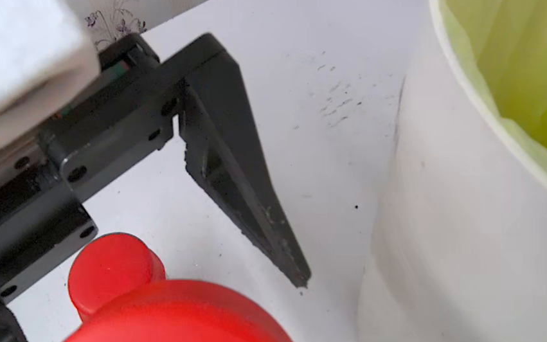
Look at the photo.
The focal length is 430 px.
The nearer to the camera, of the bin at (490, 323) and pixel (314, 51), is the bin at (490, 323).
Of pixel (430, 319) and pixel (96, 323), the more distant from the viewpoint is pixel (430, 319).
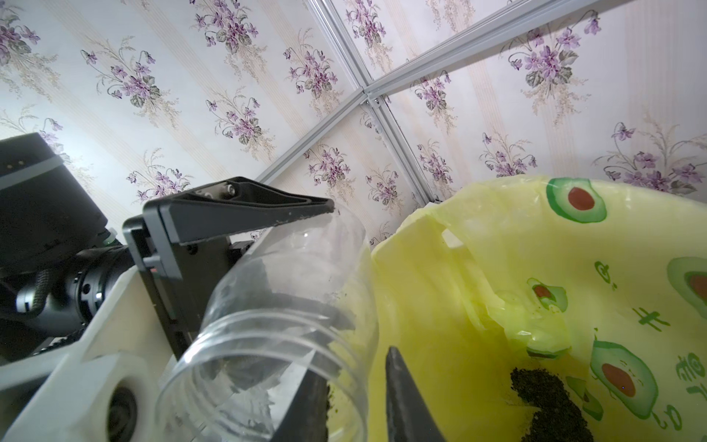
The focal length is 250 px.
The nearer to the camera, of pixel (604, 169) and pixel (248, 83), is pixel (604, 169).
